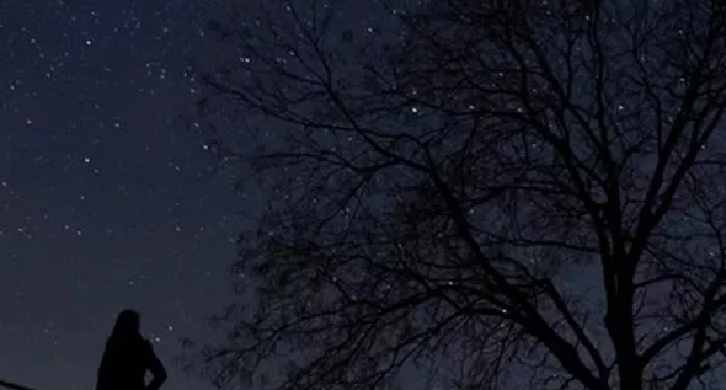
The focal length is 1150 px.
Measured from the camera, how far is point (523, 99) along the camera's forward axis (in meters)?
17.5

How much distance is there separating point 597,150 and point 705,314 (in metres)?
3.03

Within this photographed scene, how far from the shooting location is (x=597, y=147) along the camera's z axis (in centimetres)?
1781

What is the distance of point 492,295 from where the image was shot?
1701cm

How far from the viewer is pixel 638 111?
701 inches

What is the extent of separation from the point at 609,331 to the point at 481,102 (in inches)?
155

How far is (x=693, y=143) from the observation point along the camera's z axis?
1758cm

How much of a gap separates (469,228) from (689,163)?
3.63m

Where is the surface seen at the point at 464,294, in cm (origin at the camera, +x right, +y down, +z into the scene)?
(150, 147, 1690)

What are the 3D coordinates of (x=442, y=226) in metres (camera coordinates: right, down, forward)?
(1.16, 0.47, 16.76)

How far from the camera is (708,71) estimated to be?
17133 millimetres

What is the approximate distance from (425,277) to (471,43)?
11.7 ft

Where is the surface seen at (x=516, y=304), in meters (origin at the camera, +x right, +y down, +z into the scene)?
(2.29, 1.64, 17.11)

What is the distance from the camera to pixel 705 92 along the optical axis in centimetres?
1739

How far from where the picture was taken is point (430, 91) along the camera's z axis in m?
17.2

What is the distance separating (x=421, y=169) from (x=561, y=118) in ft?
7.94

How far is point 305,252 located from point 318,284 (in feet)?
1.62

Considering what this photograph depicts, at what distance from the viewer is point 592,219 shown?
17706 mm
